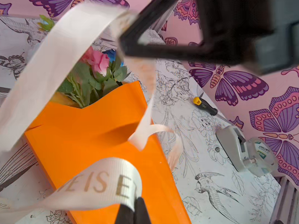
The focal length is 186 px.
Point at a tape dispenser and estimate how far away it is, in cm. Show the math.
Location: (248, 152)
Opposite edges: (231, 126), (263, 175)
Size in the image = sqrt((263 - 231)^2 + (175 - 126)^2) = 59 px
True size: about 16.4 cm
Distance = focal length * true size / size in the image = 186 * 16.4 / 59 = 51.7 cm
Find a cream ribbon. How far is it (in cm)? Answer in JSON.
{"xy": [101, 184], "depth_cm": 8.6}
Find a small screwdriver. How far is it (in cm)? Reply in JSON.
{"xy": [204, 106], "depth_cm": 60.5}
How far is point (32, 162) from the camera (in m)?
0.291
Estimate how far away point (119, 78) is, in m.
0.445
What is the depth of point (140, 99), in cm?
42.3
